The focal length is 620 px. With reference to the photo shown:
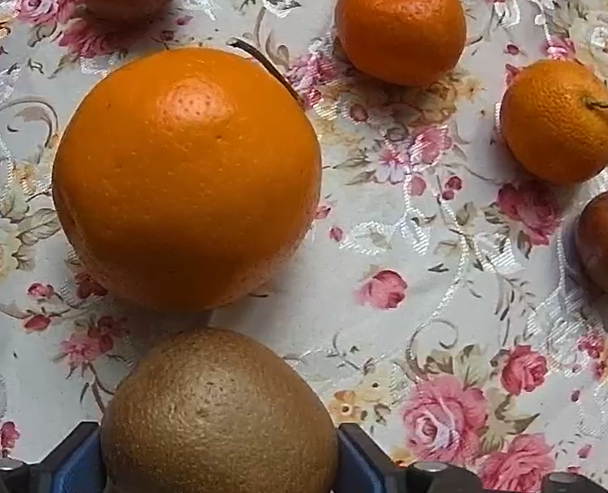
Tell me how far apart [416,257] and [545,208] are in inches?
2.07

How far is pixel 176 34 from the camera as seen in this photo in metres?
0.202

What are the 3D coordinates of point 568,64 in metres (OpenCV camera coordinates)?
(0.088, -0.060, 0.187)

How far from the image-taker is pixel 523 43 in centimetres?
22.2

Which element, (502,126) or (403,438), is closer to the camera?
(403,438)

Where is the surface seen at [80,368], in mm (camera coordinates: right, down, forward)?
(-63, 35, 166)

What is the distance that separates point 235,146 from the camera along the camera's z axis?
5.12 inches

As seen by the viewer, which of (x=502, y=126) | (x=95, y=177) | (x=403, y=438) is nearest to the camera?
(x=95, y=177)

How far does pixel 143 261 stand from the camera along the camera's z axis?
133mm

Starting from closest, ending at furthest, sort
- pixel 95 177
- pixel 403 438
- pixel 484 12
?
pixel 95 177 → pixel 403 438 → pixel 484 12

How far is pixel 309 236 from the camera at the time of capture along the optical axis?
0.187 m

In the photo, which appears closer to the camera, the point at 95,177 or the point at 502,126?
the point at 95,177

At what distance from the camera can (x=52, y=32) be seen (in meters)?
0.196

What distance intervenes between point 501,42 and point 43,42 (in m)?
0.166

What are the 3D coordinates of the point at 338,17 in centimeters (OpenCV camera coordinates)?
(1.2, -7.5, 19.3)

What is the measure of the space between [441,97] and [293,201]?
0.095 m

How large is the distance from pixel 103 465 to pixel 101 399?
3.6cm

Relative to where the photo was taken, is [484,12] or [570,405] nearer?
[570,405]

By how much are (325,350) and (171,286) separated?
0.057 meters

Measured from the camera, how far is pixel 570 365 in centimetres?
18.8

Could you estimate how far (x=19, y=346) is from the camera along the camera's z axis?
16.5cm

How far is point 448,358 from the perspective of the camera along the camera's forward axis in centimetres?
18.3

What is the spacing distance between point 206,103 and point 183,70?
0.040 feet
